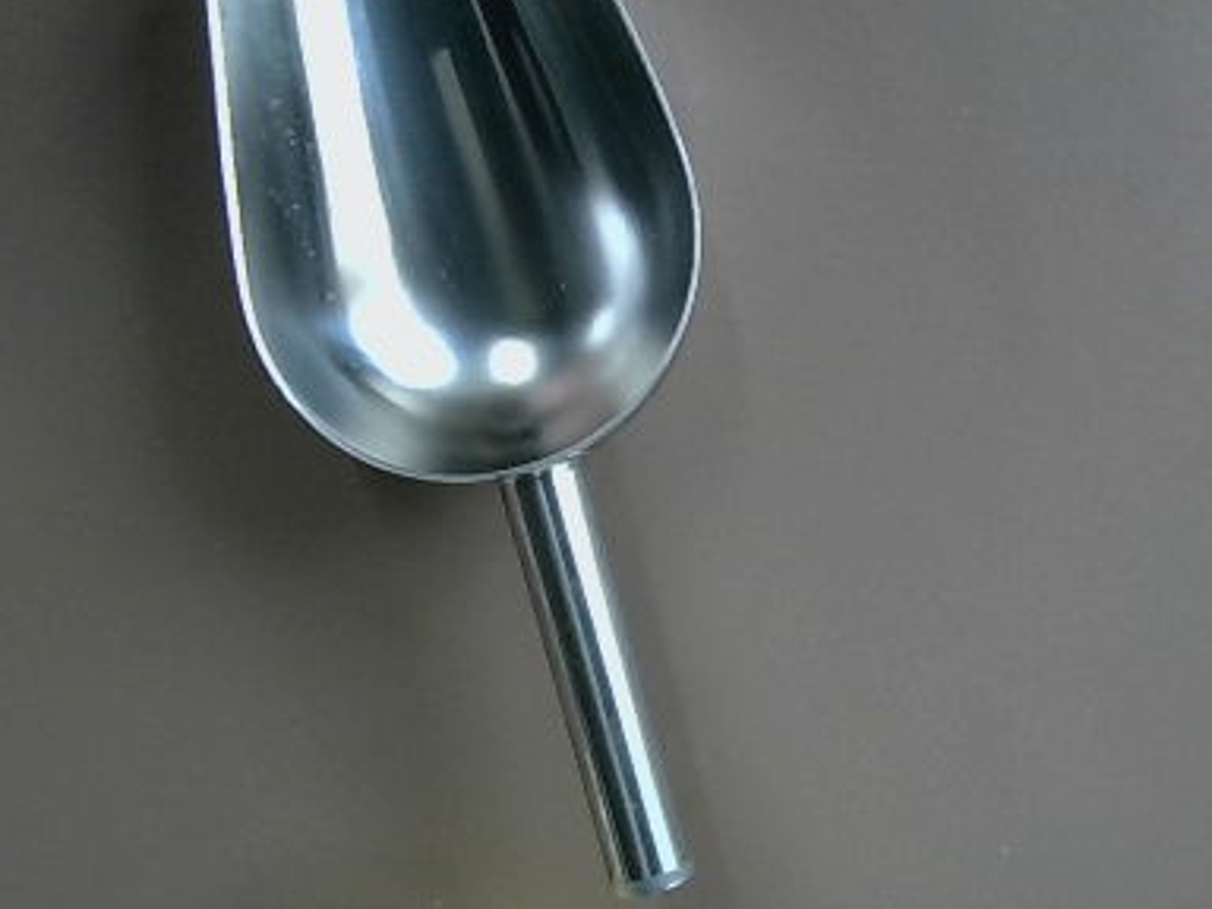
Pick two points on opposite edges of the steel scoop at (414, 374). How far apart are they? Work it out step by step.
Physical size ≈ 8.3 cm
Opposite edges: (275, 382), (669, 361)
Size in the image = √((669 − 275)² + (382 − 361)²) = 395 px
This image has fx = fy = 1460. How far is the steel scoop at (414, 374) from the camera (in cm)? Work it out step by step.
Depth = focal length × physical size ÷ size in the image = 1460 × 8.3 ÷ 395 = 30.7 cm
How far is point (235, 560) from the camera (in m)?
0.361
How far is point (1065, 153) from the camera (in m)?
0.328
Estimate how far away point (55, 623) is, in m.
0.368
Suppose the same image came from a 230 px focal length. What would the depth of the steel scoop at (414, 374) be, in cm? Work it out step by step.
Depth = focal length × physical size ÷ size in the image = 230 × 8.3 ÷ 395 = 4.8 cm
